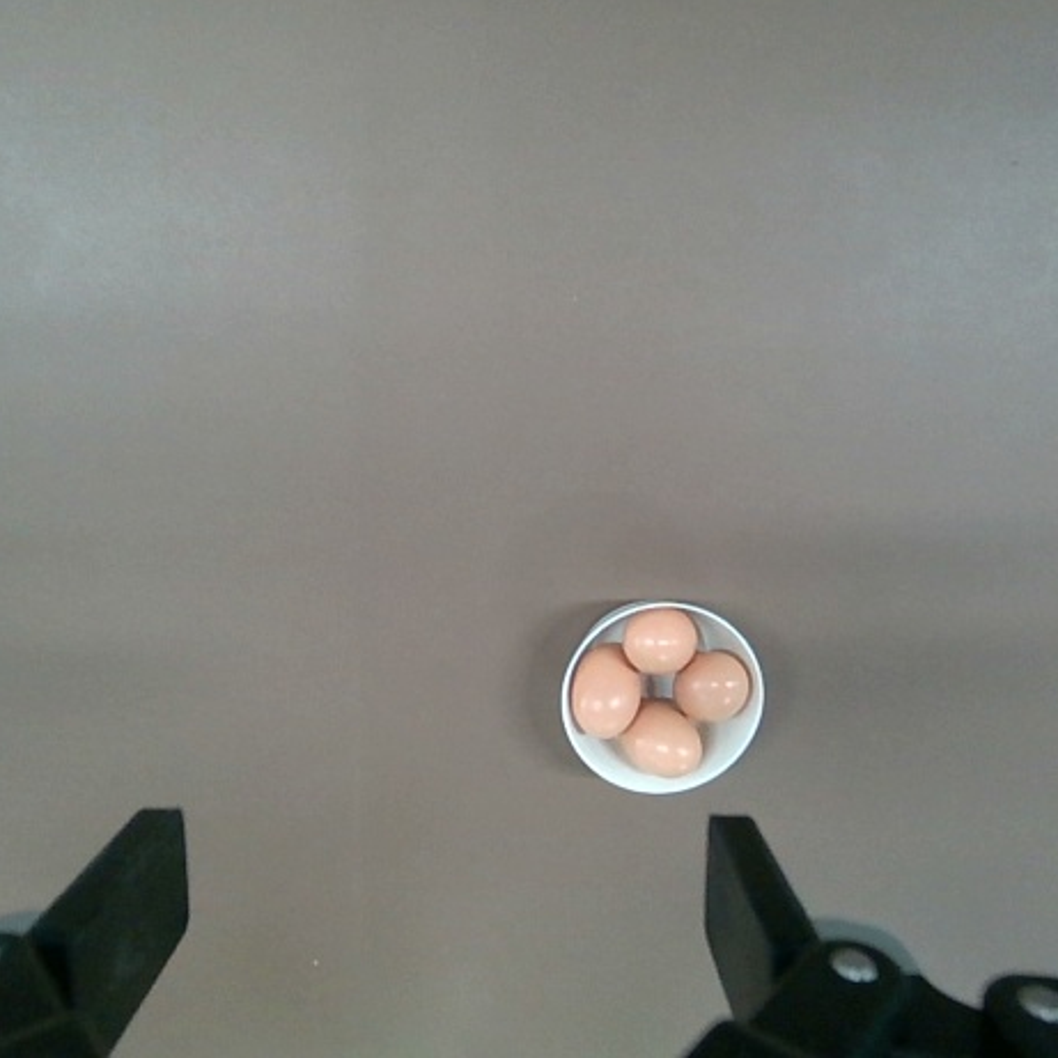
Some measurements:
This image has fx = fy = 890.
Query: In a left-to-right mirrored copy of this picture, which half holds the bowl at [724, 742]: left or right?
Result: left
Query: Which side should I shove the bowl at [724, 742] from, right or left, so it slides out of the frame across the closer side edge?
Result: left
